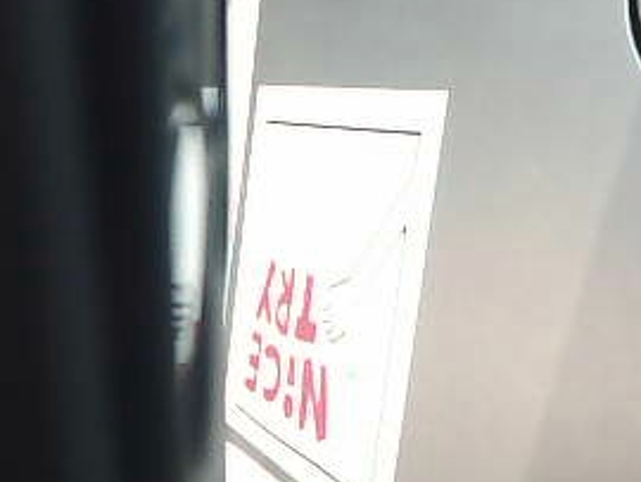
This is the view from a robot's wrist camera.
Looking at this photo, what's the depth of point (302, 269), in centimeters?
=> ~26.1 cm.
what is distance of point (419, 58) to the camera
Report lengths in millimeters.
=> ~220 mm.
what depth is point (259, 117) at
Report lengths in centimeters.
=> ~29.1 cm.
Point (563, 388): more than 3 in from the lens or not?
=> Yes.
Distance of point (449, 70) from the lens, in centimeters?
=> ~21.0 cm.
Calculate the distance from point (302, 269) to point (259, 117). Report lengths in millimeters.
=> ~51 mm.
